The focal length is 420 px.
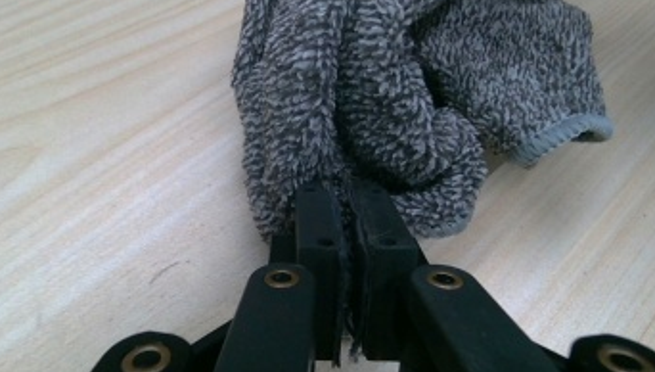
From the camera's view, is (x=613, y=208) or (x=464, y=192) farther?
(x=613, y=208)

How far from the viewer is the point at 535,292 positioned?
0.125 meters

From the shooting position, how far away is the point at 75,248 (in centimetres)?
11.2

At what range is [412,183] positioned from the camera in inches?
3.94

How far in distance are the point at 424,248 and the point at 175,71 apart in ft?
0.348

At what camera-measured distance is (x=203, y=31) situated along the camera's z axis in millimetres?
161

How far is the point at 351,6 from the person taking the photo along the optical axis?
8.9cm

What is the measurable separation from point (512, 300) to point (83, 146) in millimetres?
139

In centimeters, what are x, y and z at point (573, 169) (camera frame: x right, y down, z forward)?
(8.6, -0.6, 15.1)

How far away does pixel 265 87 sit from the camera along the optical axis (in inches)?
3.71

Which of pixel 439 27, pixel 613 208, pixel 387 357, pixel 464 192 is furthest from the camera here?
pixel 613 208

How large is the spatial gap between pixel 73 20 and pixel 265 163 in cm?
11.7

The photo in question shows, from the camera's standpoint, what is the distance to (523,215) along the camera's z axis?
138mm

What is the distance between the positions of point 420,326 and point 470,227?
0.075 meters

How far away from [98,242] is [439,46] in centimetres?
11.1

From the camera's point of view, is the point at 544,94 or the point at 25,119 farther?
the point at 25,119

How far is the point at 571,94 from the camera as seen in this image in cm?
11.0

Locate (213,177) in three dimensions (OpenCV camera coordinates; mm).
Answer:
(-36, -3, 129)

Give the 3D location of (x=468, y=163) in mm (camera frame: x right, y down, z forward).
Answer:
(33, -5, 101)

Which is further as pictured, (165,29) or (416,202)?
(165,29)

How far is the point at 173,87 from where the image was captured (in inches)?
5.73

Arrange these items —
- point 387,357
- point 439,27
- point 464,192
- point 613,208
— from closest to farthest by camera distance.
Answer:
point 387,357 → point 464,192 → point 439,27 → point 613,208

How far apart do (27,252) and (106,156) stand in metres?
0.036
